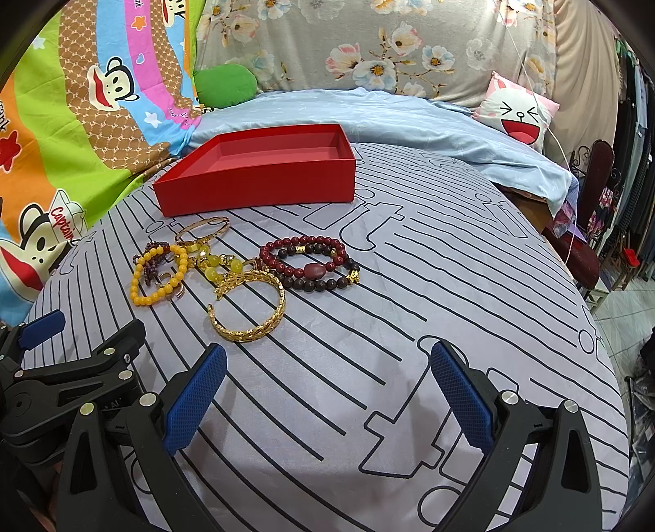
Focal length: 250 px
**From where this photo was taken, how far away is the spot at (x=403, y=410)? (Unit: meters) Reply in plain English.**
I'd say 0.119 meters.

**The spot at (x=370, y=458) — depth? (Unit: meters) Reply in plain English.**
0.101 meters.

**I want to know how far the spot at (x=211, y=89) is from the camera. (Unit: meters) Reply in plain English.**
Maybe 0.825 meters.

